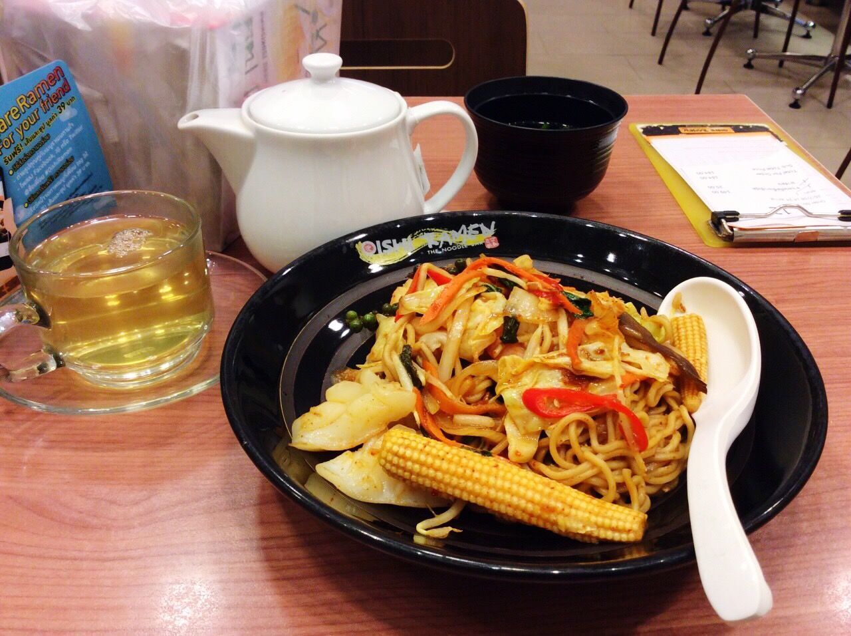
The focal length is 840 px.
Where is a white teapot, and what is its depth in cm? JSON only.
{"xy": [322, 160], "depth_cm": 39.8}
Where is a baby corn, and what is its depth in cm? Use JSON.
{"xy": [506, 489], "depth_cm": 30.3}
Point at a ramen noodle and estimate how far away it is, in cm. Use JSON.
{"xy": [510, 392], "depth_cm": 35.2}
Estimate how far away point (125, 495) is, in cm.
33.4
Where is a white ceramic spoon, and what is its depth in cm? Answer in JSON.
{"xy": [713, 446], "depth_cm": 31.7}
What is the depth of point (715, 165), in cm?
57.2
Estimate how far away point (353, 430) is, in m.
0.34
